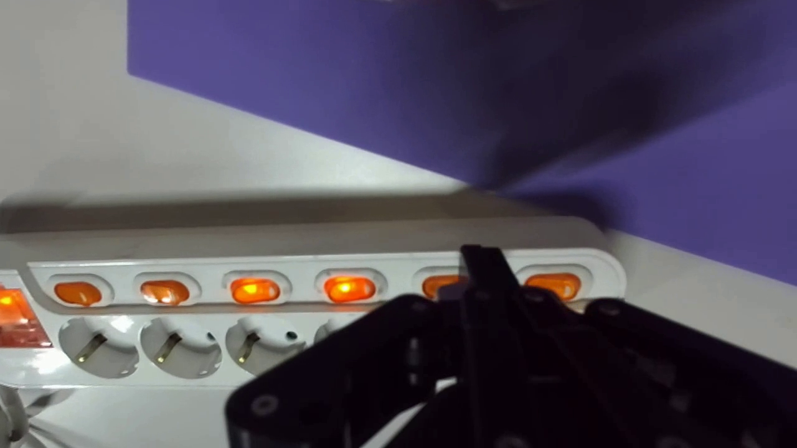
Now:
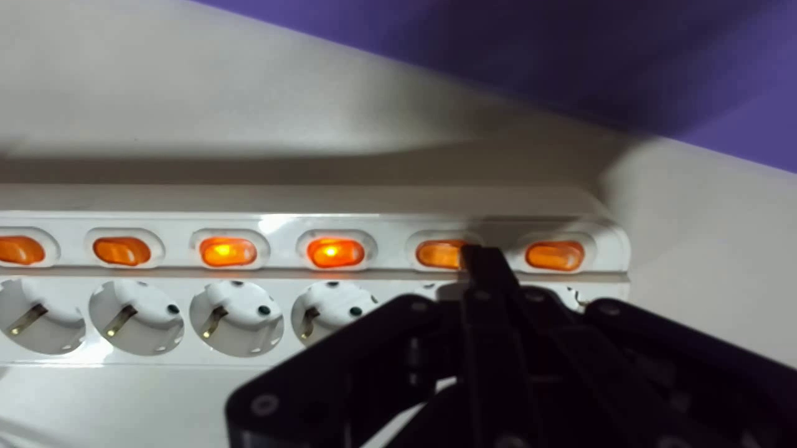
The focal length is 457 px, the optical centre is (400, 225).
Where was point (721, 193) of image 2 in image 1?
[709, 280]
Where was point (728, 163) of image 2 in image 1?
[716, 257]
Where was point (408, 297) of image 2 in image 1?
on the gripper
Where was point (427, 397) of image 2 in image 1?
on the gripper
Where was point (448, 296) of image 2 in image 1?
moved
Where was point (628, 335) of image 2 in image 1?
on the gripper
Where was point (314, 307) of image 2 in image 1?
hidden
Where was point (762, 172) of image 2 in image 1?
[747, 265]
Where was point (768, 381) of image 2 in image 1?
on the gripper
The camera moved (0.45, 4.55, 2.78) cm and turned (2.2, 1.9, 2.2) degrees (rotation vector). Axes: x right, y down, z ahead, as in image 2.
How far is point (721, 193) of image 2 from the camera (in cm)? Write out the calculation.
Same point in image 1: (709, 280)
Lens distortion: small
With the camera's turn undone = (709, 280) rotated by (-2.2, -1.9, -2.2) degrees = (691, 285)
Shift in y = 285 - 193 = 92 px
Pixels from centre = 285 - 225 = 60 px
Depth = (focal length * move down - pixels from centre * move ahead) / shift = (457 * 4.55 - 60 * 2.78) / 92 = (2079.35 - 166.8) / 92 = 1912.55 / 92 = 20.8 cm
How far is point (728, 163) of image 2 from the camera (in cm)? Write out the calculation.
Same point in image 1: (716, 257)
Lens distortion: small
With the camera's turn undone = (716, 257) rotated by (-2.2, -1.9, -2.2) degrees = (696, 262)
Shift in y = 262 - 163 = 99 px
Pixels from centre = 262 - 225 = 37 px
Depth = (focal length * move down - pixels from centre * move ahead) / shift = (457 * 4.55 - 37 * 2.78) / 99 = (2079.35 - 102.86) / 99 = 1976.49 / 99 = 20.0 cm
